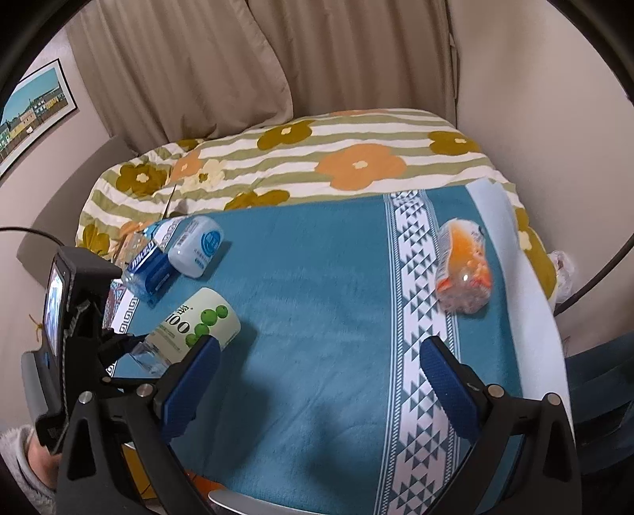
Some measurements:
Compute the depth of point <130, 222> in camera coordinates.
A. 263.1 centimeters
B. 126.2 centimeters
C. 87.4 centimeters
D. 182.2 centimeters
C
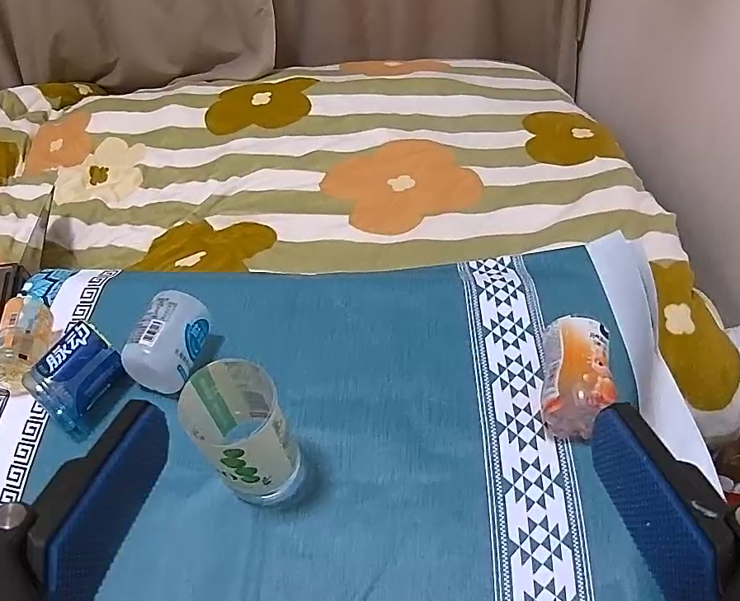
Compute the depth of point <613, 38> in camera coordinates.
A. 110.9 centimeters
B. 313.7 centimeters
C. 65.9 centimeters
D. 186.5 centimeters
A
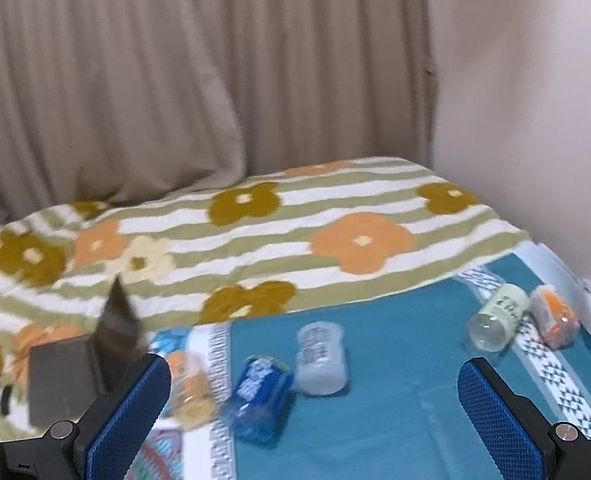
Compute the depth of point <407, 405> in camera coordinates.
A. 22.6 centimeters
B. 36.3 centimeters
B
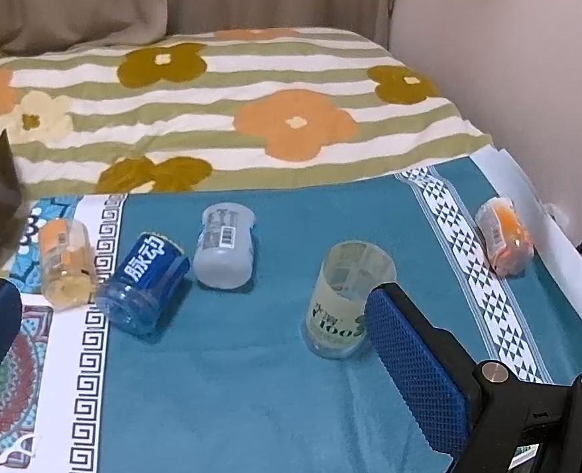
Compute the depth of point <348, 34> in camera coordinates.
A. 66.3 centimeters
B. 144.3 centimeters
B
